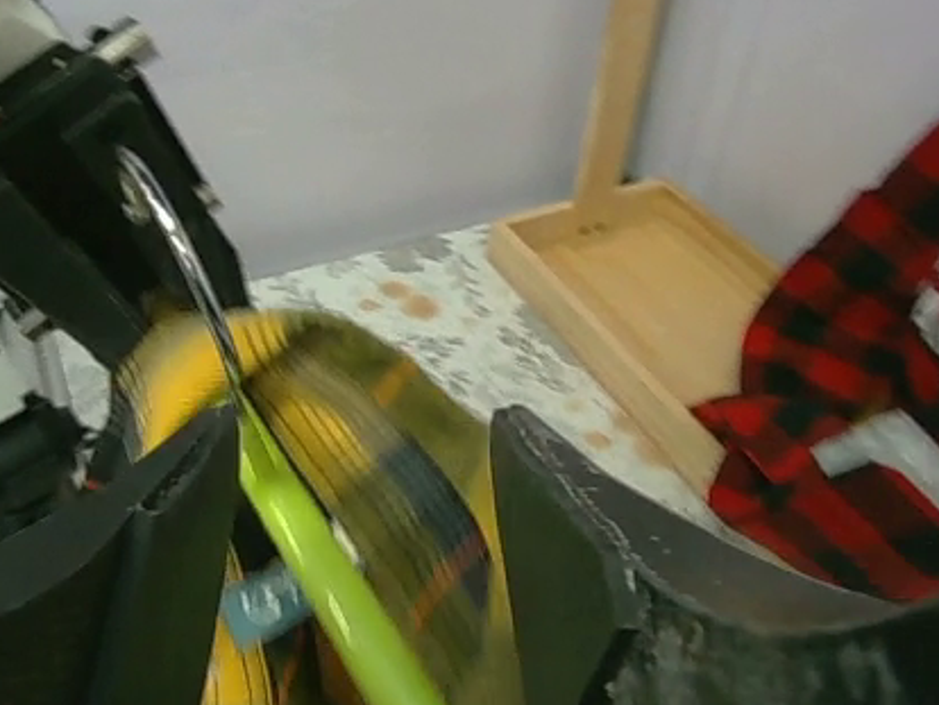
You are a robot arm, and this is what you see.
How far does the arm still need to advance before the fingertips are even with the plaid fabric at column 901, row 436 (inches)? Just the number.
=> 5.6
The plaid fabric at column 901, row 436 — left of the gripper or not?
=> nope
